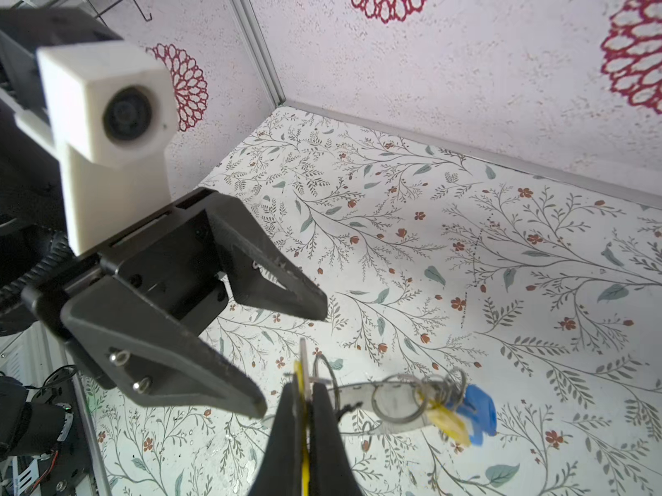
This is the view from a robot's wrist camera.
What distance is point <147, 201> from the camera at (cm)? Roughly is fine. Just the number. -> 13
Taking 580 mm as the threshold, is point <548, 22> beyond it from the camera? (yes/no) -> No
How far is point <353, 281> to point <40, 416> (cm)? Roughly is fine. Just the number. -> 49
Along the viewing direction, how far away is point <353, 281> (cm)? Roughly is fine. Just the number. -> 43
